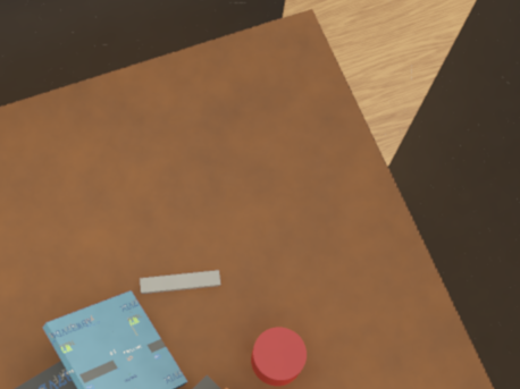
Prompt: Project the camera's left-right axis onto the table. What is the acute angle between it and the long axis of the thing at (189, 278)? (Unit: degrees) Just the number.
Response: 8

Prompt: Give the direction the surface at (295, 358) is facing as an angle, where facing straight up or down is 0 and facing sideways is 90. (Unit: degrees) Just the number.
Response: 0

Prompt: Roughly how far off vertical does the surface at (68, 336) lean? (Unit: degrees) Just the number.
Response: 56

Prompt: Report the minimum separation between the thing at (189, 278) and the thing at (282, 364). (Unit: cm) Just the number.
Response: 8

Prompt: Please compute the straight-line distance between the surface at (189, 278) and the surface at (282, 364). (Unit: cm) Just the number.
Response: 15

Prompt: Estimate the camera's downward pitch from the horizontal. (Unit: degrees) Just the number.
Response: 68

